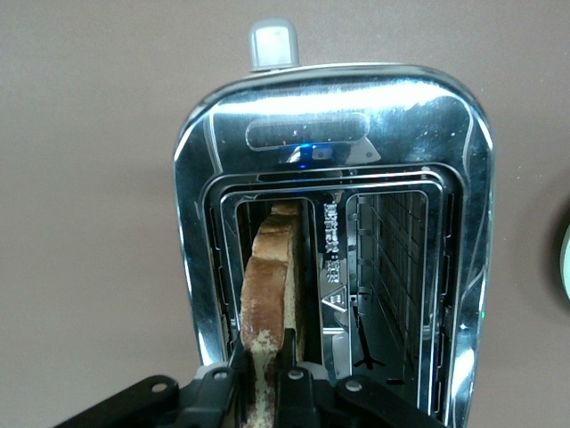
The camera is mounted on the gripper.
Give me the range from the camera to the spot at pixel (137, 397). Reply in plain English. Answer: The camera sees the spot at pixel (137, 397) at a depth of 4.1 inches.
Estimate the camera's range to the toaster @ (333, 224). Reply in plain English. Answer: In camera coordinates, the toaster @ (333, 224) has a depth of 6.3 inches.
The spot at pixel (320, 205) is how far from the camera? Reply in plain English. Answer: In this image, the depth of the spot at pixel (320, 205) is roughly 6.2 inches.
How far off is the spot at pixel (538, 22) from whoever took this picture? Reply in plain English. Answer: The spot at pixel (538, 22) appears at a camera distance of 11.4 inches.
Where along the depth axis is the spot at pixel (149, 286), counting from the camera? Reply in plain English. Answer: In camera coordinates, the spot at pixel (149, 286) has a depth of 15.2 inches.
Distance, the spot at pixel (149, 286) to the spot at pixel (538, 22)? Reply in plain English. Answer: Measured in 3D, the distance from the spot at pixel (149, 286) to the spot at pixel (538, 22) is 17.7 inches.
i need the depth for the spot at pixel (189, 193)
Reply in plain English. Answer: From the look of it, the spot at pixel (189, 193) is 6.3 inches from the camera.
Distance, the spot at pixel (137, 397) to the toaster @ (333, 224)? Reply in plain English. Answer: Measured point to point, the spot at pixel (137, 397) and the toaster @ (333, 224) are 4.0 inches apart.
